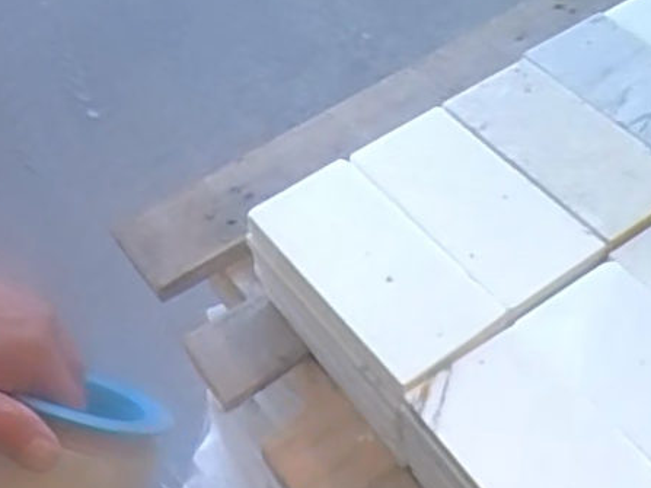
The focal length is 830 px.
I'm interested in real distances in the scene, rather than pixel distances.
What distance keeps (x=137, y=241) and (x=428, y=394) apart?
0.272 metres

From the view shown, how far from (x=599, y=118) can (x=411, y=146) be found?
124 millimetres

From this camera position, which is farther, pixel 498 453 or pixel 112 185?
pixel 112 185

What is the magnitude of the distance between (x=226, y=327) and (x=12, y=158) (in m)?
1.430

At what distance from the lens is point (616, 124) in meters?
0.545

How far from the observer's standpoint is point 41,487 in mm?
791

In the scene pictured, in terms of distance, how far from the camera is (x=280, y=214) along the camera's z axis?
1.652 ft

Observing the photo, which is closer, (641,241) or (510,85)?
(641,241)

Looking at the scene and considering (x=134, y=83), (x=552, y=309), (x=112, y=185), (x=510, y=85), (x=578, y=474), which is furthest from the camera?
(x=134, y=83)

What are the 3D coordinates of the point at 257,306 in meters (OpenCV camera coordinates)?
(-0.047, 0.043, 0.572)

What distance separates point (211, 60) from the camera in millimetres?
1997

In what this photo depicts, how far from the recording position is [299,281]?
1.596ft

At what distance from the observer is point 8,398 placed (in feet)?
1.272

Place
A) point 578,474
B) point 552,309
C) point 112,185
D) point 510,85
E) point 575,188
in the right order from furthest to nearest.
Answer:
point 112,185
point 510,85
point 575,188
point 552,309
point 578,474

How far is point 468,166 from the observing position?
52.7cm

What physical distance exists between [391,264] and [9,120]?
1.664m

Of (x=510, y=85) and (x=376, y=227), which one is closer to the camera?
(x=376, y=227)

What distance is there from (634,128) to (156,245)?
0.337 metres

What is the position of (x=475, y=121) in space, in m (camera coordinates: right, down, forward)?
(0.100, -0.081, 0.554)

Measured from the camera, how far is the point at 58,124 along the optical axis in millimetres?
1883

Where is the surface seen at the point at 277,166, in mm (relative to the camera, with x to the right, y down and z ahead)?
(-38, -61, 656)

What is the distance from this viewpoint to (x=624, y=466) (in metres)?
0.405

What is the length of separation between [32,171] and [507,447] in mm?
1596
